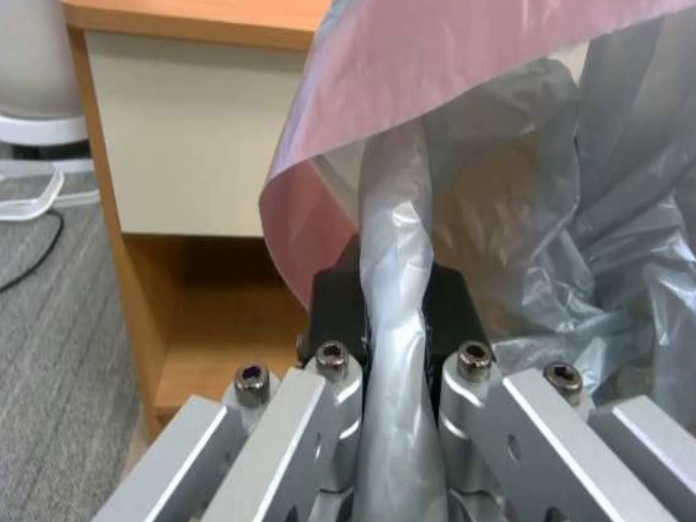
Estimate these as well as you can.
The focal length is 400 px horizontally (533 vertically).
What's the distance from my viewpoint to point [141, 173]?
37.0 centimetres.
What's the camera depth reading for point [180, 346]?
58.4 centimetres.
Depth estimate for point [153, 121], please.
35.0 centimetres.
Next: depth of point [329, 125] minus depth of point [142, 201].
-27.7 centimetres.
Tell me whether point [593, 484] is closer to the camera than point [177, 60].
Yep.
